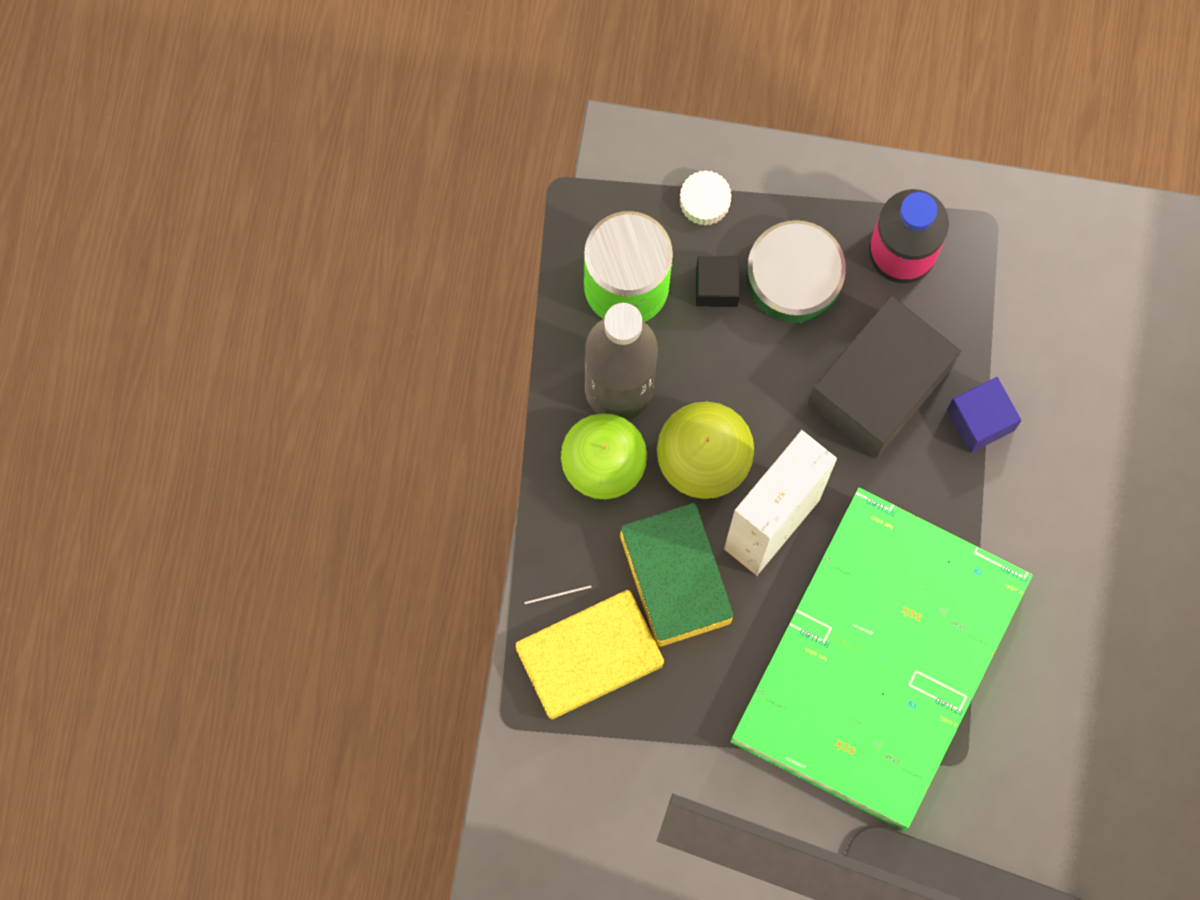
Depth of the book at <881, 659> from the viewer?
(A) 1.40 m (B) 4.65 m (C) 2.55 m (D) 8.48 m
-> C
Report the depth value at the cap at <705, 198>.
(A) 2.65 m (B) 4.41 m
-> A
depth from camera for the point at <936, 698>
(A) 0.60 m (B) 2.54 m (C) 1.23 m (D) 0.29 m
-> B
The book at <881, 659> to the box at <779, 502>, how far?
(A) 0.20 m (B) 0.13 m (C) 0.33 m (D) 0.53 m
-> A
